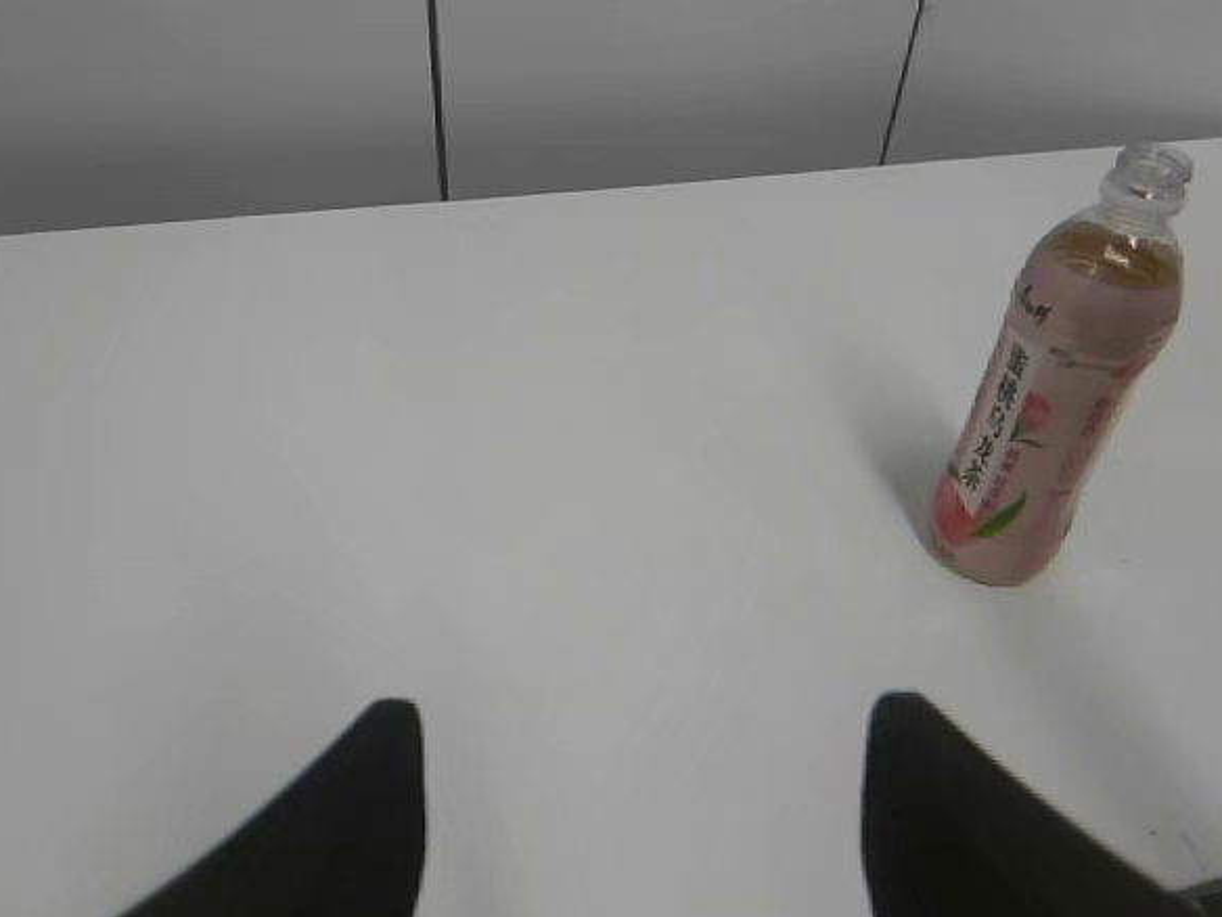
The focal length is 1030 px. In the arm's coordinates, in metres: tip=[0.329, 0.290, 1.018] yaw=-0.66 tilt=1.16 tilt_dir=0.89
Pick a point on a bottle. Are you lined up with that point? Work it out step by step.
Bottle: at (1053, 390)
Where the gripper would land if lowered vertically: below the image
Offset right in the image ≈ 0.179 m
Offset up in the image ≈ 0.268 m
Image right, in the arm's axes = (cos(yaw), sin(yaw)) = (cos(-0.66), sin(-0.66)) = (0.790, -0.613)
Image up, in the arm's axes = (-sin(yaw), cos(yaw)) = (0.613, 0.790)
Move = offset right × image right + offset up × image up = 0.179 × (0.790, -0.613) + 0.268 × (0.613, 0.790) = (0.306, 0.102) m
New position = tip + move = (0.329, 0.290) + (0.306, 0.102) = (0.635, 0.392) m
Distance to move = √(0.306² + 0.102²) = 0.323 m
Lined up (within 0.02 m)? 0.323 ≥ 0.02, so no
